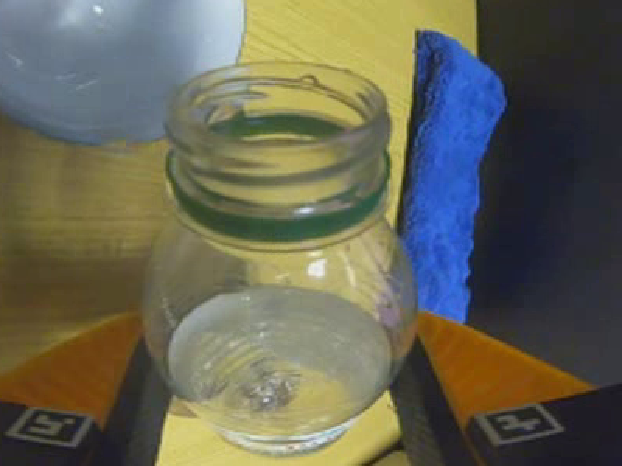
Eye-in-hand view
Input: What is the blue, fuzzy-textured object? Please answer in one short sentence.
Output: It appears to be a cloth or towel.
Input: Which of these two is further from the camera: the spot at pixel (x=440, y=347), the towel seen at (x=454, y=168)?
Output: the towel seen at (x=454, y=168)
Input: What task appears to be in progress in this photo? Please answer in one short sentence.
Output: The gripper appears to be grasping or handling a glass jar.
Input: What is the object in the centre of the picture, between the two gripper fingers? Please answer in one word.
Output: Jar
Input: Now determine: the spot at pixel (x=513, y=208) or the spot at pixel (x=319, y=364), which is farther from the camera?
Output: the spot at pixel (x=513, y=208)
